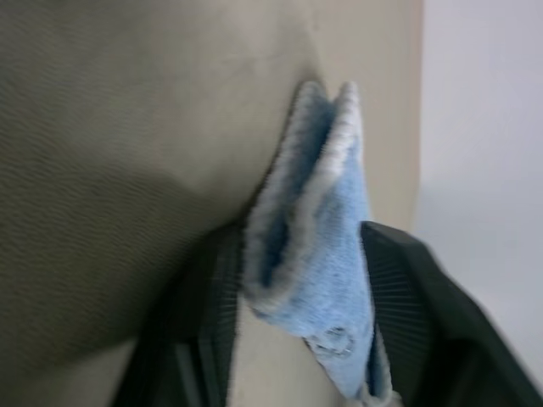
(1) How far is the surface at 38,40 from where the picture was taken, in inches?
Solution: around 2 in
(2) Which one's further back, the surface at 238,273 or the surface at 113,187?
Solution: the surface at 238,273
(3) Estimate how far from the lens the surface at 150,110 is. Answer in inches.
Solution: around 3 in
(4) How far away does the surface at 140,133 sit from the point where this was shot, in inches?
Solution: around 3 in
